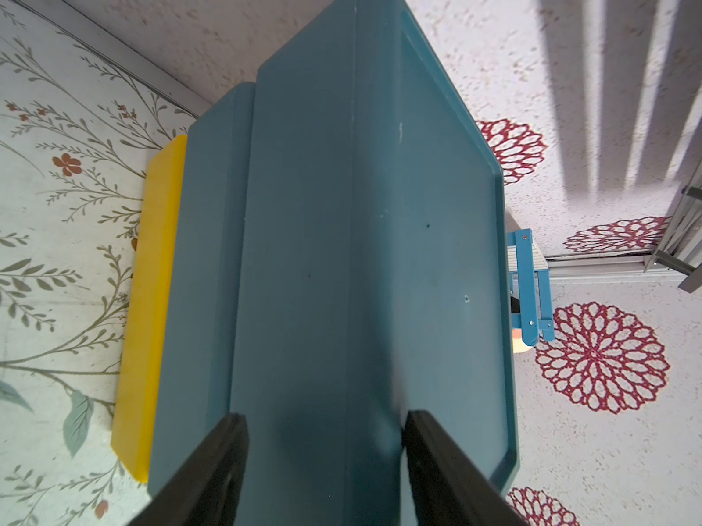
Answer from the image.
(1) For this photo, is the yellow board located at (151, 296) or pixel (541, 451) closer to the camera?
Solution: yellow board located at (151, 296)
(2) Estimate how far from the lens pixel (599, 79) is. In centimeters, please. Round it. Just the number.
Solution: 28
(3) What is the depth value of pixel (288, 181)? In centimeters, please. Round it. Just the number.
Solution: 11
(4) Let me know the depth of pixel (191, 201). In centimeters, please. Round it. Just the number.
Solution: 16
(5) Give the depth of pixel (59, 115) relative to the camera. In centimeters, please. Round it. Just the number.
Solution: 19
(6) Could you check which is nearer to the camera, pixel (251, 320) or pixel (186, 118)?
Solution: pixel (251, 320)
